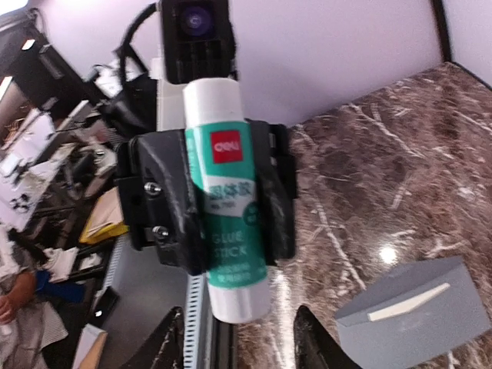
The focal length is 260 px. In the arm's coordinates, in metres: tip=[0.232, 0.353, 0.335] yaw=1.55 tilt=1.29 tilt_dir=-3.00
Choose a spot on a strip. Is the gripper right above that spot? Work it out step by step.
Strip: pixel (407, 301)
Where the gripper would land: (350, 365)
Gap right in the picture ≈ 0.103 m
Gap up in the picture ≈ 0.069 m
Picture right, in the arm's axes = (cos(yaw), sin(yaw)) = (cos(1.55), sin(1.55)) = (0.021, 1.000)
Picture up, in the arm's axes = (-sin(yaw), cos(yaw)) = (-1.000, 0.021)
Move = gap right × picture right + gap up × picture up = 0.103 × (0.021, 1.000) + 0.069 × (-1.000, 0.021) = (-0.067, 0.104) m
Target = tip + move = (0.232, 0.353) + (-0.067, 0.104) = (0.165, 0.457) m
Length of the move = √((-0.067)² + 0.104²) = 0.124 m
Lined up (within 0.02 m)? 0.124 ≥ 0.02, so no
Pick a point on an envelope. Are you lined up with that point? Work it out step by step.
Envelope: pixel (419, 315)
Where the gripper would land: (350, 365)
Gap right in the picture ≈ 0.113 m
Gap up in the picture ≈ 0.043 m
Picture right, in the arm's axes = (cos(yaw), sin(yaw)) = (cos(1.55), sin(1.55)) = (0.021, 1.000)
Picture up, in the arm's axes = (-sin(yaw), cos(yaw)) = (-1.000, 0.021)
Move = gap right × picture right + gap up × picture up = 0.113 × (0.021, 1.000) + 0.043 × (-1.000, 0.021) = (-0.041, 0.114) m
Target = tip + move = (0.232, 0.353) + (-0.041, 0.114) = (0.191, 0.467) m
Length of the move = √((-0.041)² + 0.114²) = 0.121 m
Lined up (within 0.02 m)? 0.121 ≥ 0.02, so no
